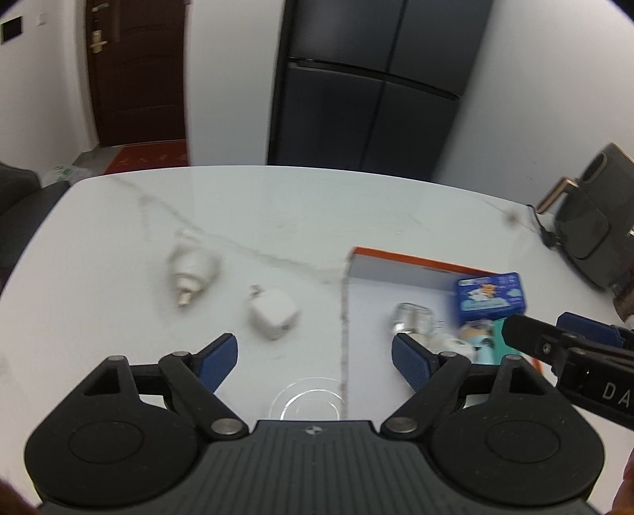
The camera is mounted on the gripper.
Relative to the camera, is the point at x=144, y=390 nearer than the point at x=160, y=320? Yes.
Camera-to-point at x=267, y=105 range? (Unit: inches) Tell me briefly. Roughly 41.5 inches from the viewpoint.
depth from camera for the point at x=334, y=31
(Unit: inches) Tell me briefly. Its depth is about 33.8 inches.
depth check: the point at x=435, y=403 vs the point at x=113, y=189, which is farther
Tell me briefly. The point at x=113, y=189, I'd say.
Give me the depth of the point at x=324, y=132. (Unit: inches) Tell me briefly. The camera is 47.6 inches from the point at x=324, y=132.
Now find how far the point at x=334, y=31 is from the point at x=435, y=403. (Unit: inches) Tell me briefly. Just about 48.7 inches.
